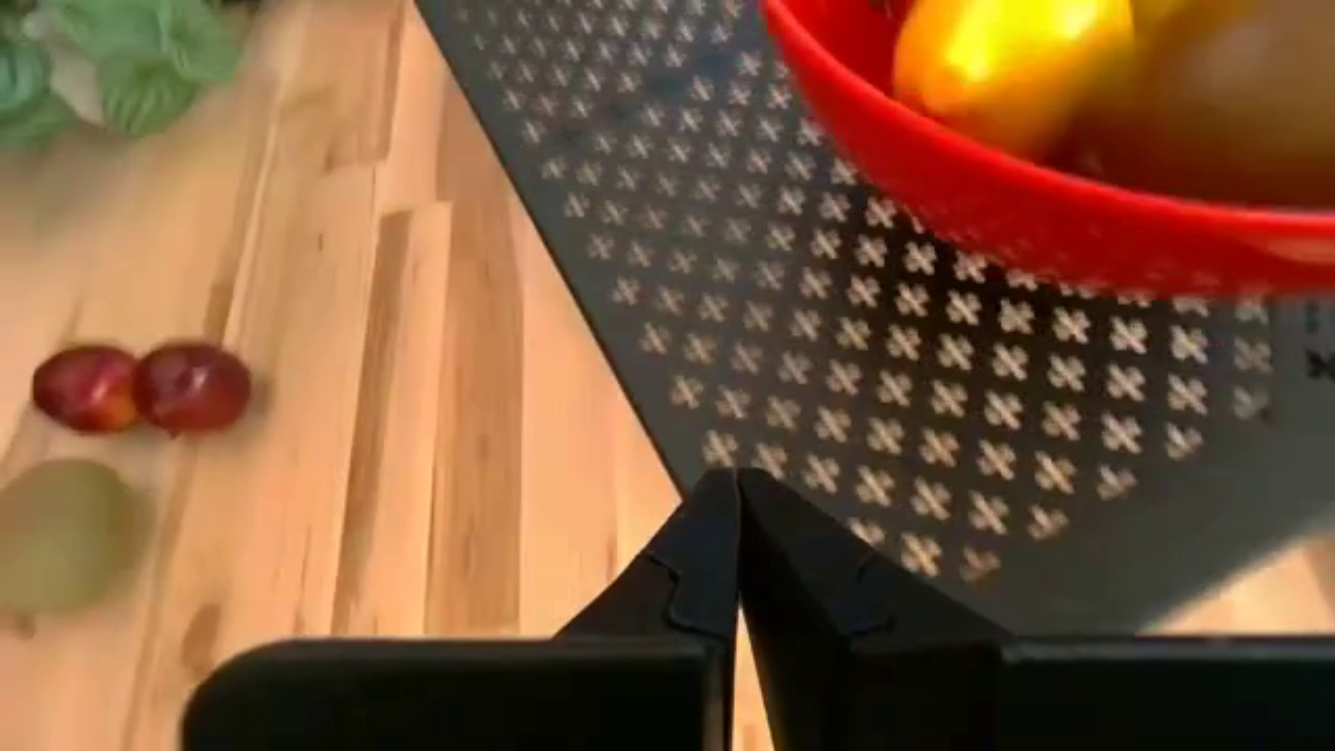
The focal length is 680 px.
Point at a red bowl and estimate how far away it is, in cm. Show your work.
Position in the image: (1096, 236)
Edge pixels: (789, 65), (1278, 291)
Apparent span = √((1278 − 789)² + (291 − 65)²) = 539 px
Physical span ≈ 7.8 cm
Distance from the camera = focal length × physical span ÷ apparent span = 680 × 7.8 ÷ 539 = 9.8 cm
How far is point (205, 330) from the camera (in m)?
0.374
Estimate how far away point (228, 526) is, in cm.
32.3
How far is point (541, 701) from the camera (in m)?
0.035
